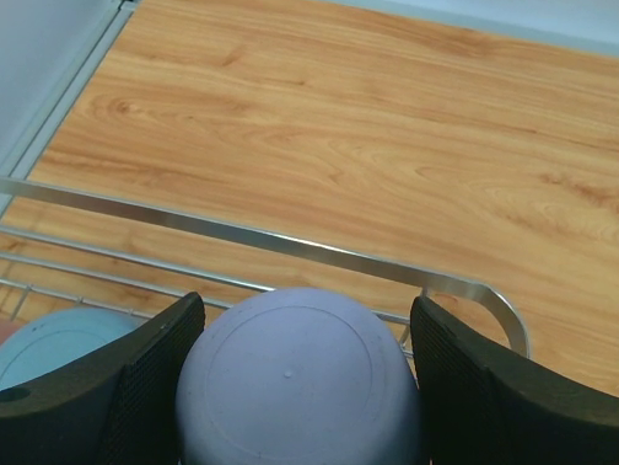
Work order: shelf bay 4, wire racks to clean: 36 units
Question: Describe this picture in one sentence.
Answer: A black gripper is around a rounded lavender-blue object over a metal wire rack, with a wood-grain surface behind it and a light blue rounded object at the left.

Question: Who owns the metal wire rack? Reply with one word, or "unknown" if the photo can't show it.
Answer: Unknown

Question: How far forward, along the gripper's axis, is the dish rack located at (279, 241) from the tips of the jaws, in m?
Answer: About 0.035 m.

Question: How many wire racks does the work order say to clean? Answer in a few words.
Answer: 36 units

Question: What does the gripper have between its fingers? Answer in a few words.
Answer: A rounded lavender-blue object

